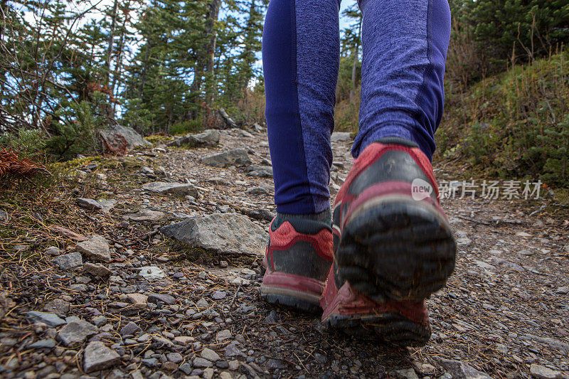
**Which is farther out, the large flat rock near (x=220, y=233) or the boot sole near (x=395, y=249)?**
large flat rock

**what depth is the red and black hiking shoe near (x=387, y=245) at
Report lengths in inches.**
11.1

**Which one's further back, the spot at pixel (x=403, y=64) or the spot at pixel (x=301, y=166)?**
spot at pixel (x=301, y=166)

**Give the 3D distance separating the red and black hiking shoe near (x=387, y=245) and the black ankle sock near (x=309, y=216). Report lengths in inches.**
6.3

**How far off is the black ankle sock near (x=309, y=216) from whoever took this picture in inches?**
17.1

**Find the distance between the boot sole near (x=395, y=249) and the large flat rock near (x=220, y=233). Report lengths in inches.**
15.3

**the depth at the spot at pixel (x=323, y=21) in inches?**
16.5

